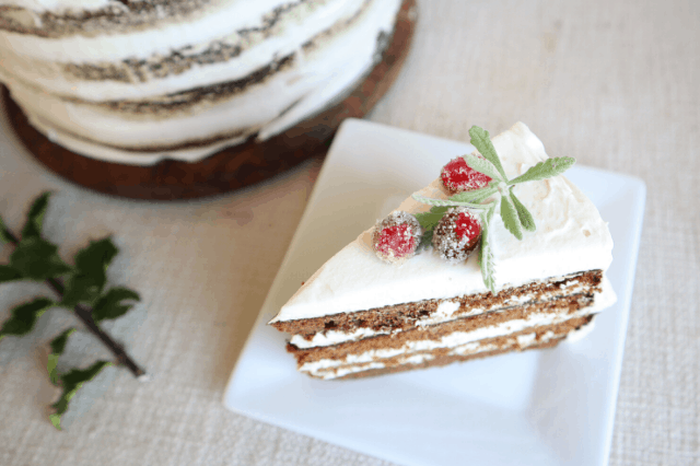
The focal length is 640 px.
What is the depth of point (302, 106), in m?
0.281
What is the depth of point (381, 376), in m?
0.252
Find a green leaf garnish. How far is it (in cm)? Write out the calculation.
Pixel: (501, 200)
Edge pixels: (422, 244), (547, 159)
Size in the image = √((547 − 422)² + (244 − 159)²) = 151 px
True size ≈ 4.8 cm
Depth = focal length × true size / size in the image = 640 × 4.8 / 151 = 20.3 cm
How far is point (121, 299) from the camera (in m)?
0.273
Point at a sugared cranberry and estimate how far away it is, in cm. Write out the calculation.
Pixel: (457, 234)
Edge pixels: (446, 259), (467, 209)
Size in the image = √((467 − 446)² + (259 − 209)²) = 54 px
True size ≈ 1.7 cm
Depth = focal length × true size / size in the image = 640 × 1.7 / 54 = 20.1 cm
